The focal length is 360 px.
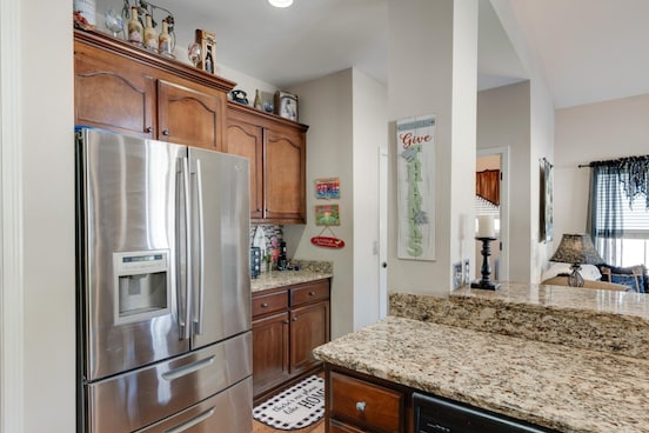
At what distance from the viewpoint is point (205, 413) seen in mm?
1994

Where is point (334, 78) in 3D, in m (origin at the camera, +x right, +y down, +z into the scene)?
(0.10, -1.30, 3.43)

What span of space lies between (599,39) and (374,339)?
137 inches

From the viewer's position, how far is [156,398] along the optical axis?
5.78ft

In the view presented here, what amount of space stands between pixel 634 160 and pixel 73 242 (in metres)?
5.55

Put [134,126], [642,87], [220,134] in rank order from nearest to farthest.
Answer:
[134,126], [220,134], [642,87]

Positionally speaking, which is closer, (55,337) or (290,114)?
(55,337)

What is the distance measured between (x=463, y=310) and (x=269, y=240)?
2.31 metres

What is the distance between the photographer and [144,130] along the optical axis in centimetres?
216

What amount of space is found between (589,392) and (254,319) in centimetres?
208

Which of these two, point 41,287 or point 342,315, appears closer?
point 41,287

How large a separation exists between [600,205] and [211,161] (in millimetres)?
4773

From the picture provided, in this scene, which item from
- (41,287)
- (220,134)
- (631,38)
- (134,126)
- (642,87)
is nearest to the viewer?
(41,287)

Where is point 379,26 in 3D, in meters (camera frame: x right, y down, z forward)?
(0.39, -1.35, 2.58)

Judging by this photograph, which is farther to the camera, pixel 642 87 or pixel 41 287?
pixel 642 87

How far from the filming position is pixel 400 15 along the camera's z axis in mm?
1809

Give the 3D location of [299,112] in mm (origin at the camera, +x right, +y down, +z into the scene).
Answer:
(-257, -1061, 3698)

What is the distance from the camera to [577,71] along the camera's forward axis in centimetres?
375

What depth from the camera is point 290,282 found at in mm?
2913

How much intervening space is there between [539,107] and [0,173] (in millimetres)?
4339

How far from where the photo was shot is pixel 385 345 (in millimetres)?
1370

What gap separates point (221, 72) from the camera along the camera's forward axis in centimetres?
316

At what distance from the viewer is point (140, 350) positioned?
1.69 m
